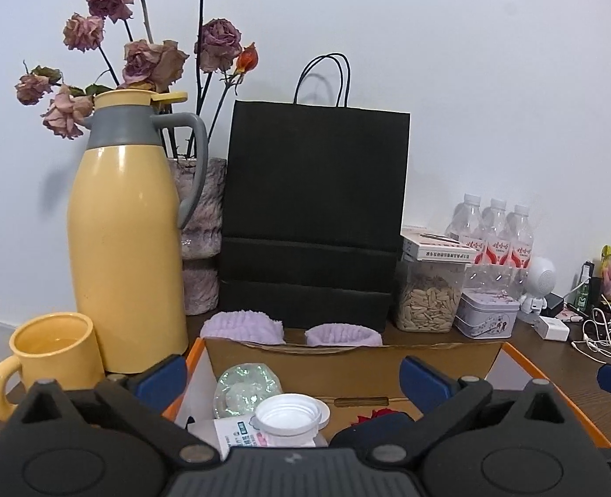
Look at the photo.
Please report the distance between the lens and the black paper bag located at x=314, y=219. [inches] 17.6 in.
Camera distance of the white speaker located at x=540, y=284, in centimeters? 52.1 cm.
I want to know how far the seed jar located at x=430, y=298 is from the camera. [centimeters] 46.1 cm.
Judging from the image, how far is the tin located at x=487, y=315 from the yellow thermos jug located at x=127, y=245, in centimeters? 50.5 cm.
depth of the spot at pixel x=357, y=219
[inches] 17.5 in.
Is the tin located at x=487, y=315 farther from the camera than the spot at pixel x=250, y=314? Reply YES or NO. YES.
